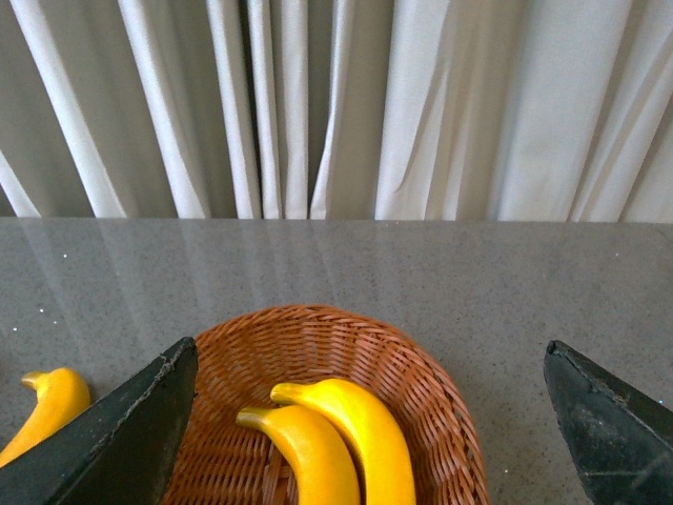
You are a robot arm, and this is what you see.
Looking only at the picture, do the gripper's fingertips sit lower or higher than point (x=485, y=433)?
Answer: higher
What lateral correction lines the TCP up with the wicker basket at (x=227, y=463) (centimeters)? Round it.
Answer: 9 to the left
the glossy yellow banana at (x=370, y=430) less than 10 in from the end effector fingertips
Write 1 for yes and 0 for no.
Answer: 1
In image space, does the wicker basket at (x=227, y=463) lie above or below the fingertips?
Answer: below
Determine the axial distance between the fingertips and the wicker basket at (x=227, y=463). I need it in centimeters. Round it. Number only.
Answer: 11
